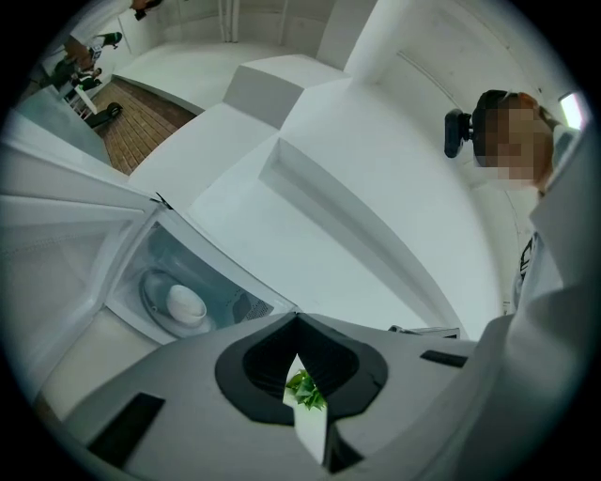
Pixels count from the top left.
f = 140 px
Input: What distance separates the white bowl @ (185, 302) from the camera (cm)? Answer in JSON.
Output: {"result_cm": 25.4}
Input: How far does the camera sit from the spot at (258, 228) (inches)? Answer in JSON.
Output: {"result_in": 23.5}
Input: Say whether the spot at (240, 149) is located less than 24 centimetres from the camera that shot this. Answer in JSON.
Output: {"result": false}
